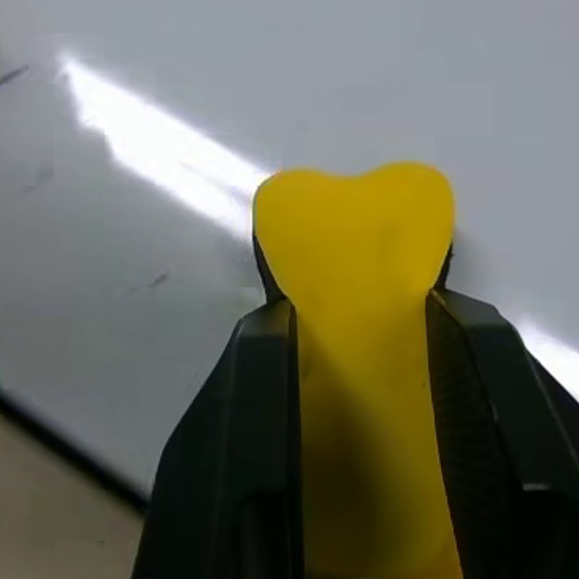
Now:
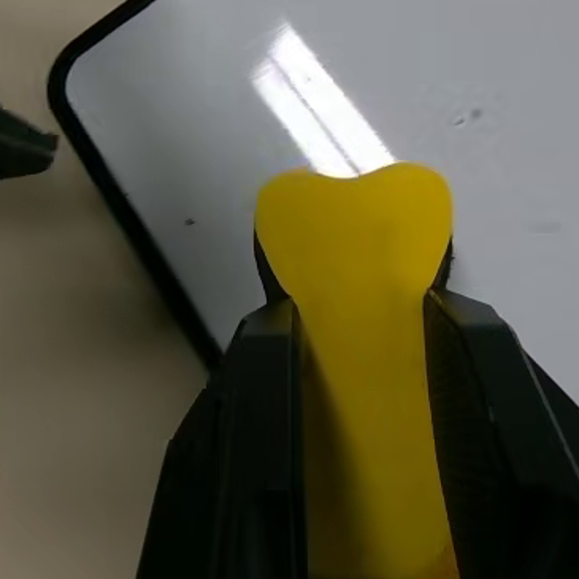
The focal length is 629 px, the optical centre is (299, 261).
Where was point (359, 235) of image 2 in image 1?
moved
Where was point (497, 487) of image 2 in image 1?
on the gripper
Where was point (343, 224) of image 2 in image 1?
moved
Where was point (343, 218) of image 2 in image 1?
moved
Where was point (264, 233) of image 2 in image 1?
moved
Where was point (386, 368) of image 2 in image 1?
moved
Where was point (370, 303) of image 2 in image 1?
moved
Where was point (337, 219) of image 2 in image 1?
moved
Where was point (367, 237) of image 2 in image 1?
moved
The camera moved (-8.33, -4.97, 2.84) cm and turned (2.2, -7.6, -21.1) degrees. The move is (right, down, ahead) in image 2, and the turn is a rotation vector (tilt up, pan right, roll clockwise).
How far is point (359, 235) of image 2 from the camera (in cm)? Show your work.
Same point in image 1: it moved, so can't triangulate
Estimated depth ≈ 10.3 cm
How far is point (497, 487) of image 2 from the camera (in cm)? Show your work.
Same point in image 1: it moves with the camera, so can't triangulate
Estimated depth ≈ 6.5 cm
